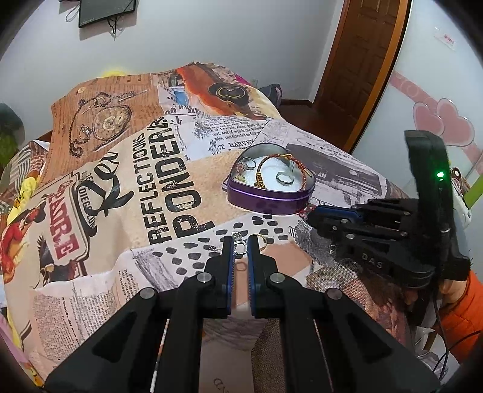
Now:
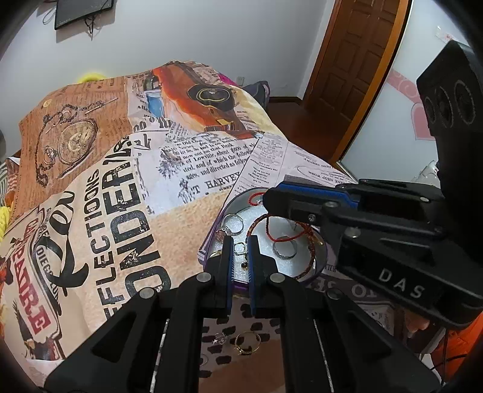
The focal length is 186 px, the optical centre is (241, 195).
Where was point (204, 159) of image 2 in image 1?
[227, 129]
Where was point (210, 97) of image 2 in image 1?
[228, 93]
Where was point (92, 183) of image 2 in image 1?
[139, 141]
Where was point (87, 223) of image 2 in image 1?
[135, 164]
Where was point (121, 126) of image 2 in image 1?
[154, 110]
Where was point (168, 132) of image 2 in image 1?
[195, 116]
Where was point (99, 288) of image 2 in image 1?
[142, 203]
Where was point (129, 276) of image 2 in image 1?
[168, 195]
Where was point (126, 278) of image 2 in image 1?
[166, 196]
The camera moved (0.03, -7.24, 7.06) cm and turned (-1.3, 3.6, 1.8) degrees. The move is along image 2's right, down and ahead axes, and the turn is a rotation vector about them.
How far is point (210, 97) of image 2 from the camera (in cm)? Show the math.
Match in image 1: (228, 93)
Lens distortion: too large to triangulate
Estimated depth ≈ 52.1 cm
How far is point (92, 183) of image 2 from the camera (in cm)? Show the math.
Match in image 1: (139, 141)
Lens distortion: too large to triangulate
Estimated depth ≈ 17.5 cm
